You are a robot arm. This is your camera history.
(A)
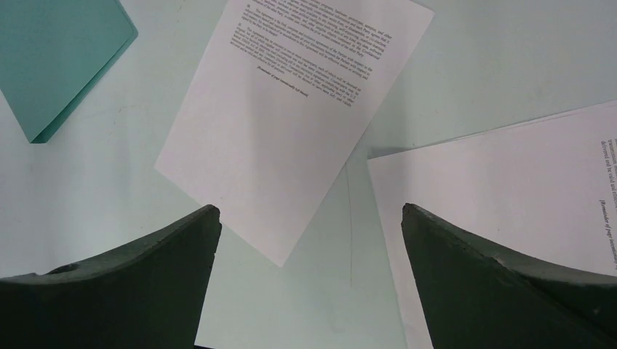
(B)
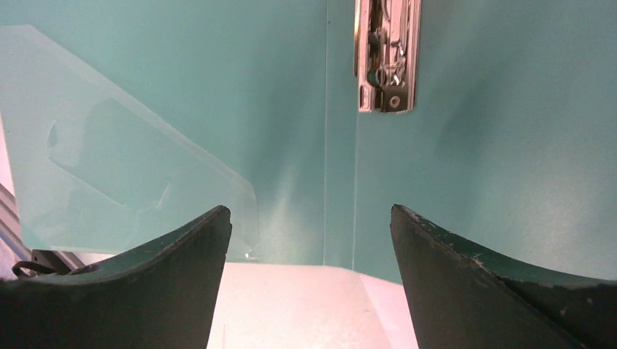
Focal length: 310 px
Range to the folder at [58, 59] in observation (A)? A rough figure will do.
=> 17 in
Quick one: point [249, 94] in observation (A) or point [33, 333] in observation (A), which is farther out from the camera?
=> point [249, 94] in observation (A)
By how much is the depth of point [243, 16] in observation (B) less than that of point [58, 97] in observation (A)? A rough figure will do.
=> 9 in
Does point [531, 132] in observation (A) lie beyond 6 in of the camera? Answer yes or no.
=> yes
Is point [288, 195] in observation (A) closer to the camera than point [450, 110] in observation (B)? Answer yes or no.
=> no
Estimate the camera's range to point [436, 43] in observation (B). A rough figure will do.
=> 7 in
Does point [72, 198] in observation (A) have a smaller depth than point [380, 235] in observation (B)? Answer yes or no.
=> no
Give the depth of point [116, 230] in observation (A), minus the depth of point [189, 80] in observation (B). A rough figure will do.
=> 7 in
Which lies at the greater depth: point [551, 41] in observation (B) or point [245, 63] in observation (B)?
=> point [245, 63] in observation (B)
